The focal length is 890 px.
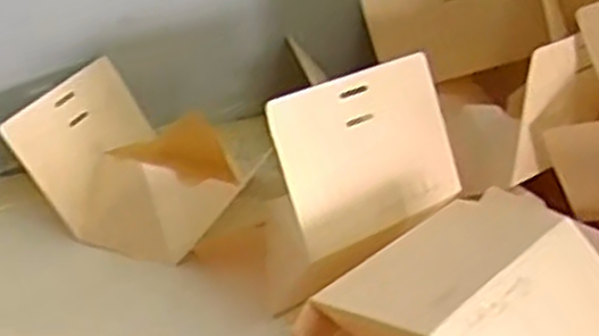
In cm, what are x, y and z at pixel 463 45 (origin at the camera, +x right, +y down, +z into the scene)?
(12.1, -9.0, 65.0)

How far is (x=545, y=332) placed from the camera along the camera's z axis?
1.369 ft

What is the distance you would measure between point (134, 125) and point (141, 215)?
11.5 cm

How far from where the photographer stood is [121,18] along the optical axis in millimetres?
814

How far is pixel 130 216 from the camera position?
0.60 m

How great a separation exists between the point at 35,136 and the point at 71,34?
0.865 ft

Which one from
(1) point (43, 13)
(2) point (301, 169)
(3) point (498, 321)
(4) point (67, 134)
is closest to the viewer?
(3) point (498, 321)

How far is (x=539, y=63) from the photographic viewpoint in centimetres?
51.6

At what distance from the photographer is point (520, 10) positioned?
627 millimetres

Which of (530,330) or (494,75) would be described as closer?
(530,330)

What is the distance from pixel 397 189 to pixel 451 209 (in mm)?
37

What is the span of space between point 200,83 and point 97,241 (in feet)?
0.72

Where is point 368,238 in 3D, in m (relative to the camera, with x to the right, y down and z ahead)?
(0.042, 0.043, 0.537)

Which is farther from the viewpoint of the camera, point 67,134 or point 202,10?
point 202,10

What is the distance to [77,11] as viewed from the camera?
2.828 ft

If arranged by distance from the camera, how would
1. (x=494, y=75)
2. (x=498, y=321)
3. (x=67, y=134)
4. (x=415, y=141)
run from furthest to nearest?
(x=494, y=75)
(x=67, y=134)
(x=415, y=141)
(x=498, y=321)

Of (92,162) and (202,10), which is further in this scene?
(202,10)

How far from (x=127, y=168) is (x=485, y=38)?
0.27 m

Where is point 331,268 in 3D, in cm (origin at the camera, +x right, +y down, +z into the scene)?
(1.9, 5.8, 52.1)

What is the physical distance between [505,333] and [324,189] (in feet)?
0.48

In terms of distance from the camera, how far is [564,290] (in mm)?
436

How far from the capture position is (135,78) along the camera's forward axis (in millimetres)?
795

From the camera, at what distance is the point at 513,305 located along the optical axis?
416mm
